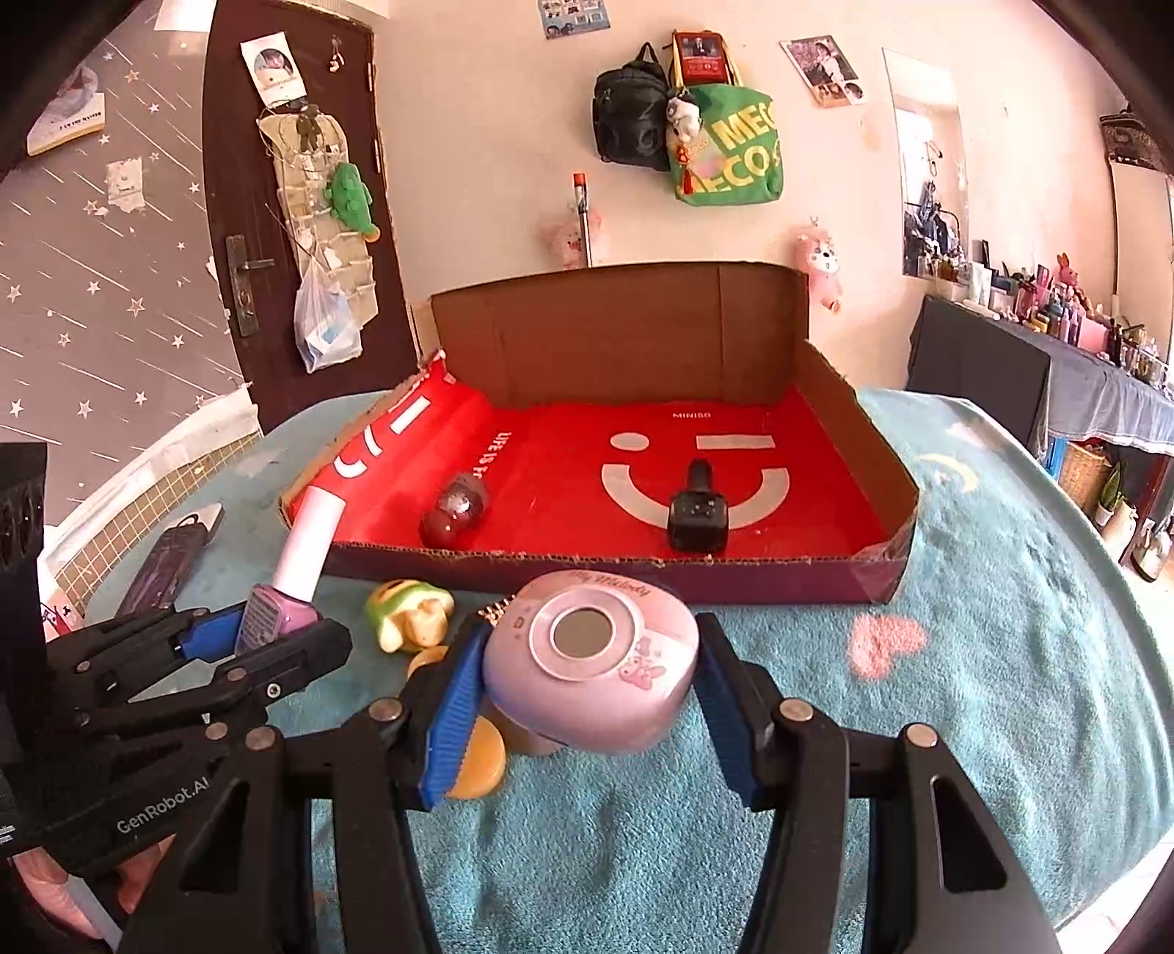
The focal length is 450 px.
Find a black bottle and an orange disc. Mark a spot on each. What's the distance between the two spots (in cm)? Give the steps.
Black bottle: at (698, 511), depth ≈ 24.8 cm
Orange disc: at (478, 764), depth ≈ 14.6 cm
Difference across the image ≈ 14.0 cm
Depth difference = 24.8 − 14.6 = 10.2 cm
Straight-line distance = √(difference across the image² + depth difference²) = √(14.0² + 10.2²) = 17.3 cm
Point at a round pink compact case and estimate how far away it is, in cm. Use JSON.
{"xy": [591, 661], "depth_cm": 9.6}
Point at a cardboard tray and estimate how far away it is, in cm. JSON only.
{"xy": [866, 580], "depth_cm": 18.3}
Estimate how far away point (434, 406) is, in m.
0.407
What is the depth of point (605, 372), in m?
0.418
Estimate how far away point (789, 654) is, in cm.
18.7
